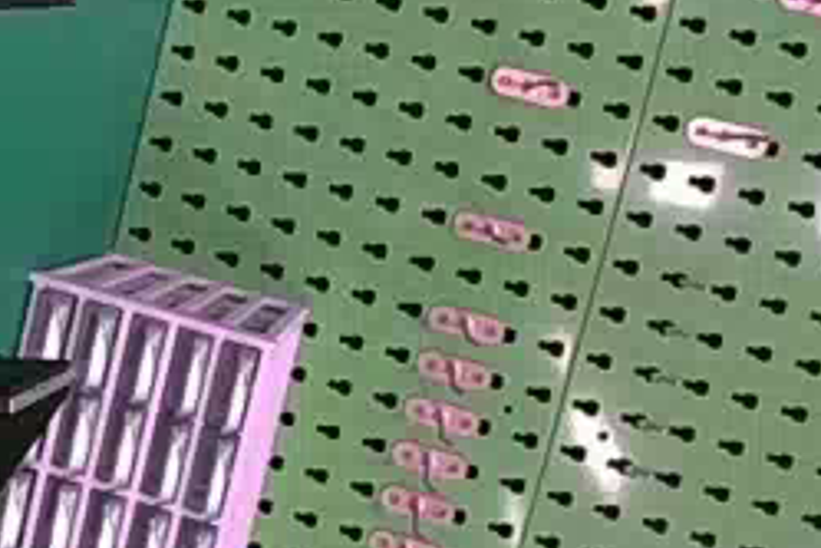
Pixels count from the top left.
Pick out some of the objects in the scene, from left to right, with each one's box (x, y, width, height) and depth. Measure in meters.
pink pegboard hook: [379, 485, 79, 40], 0.746 m
pink pegboard hook: [392, 439, 76, 43], 0.745 m
pink pegboard hook: [406, 396, 79, 43], 0.740 m
pink pegboard hook: [419, 350, 79, 43], 0.736 m
pink pegboard hook: [429, 307, 85, 40], 0.733 m
pink pegboard hook: [455, 211, 79, 40], 0.732 m
pink pegboard hook: [491, 66, 83, 43], 0.717 m
pink pegboard hook: [686, 119, 95, 39], 0.708 m

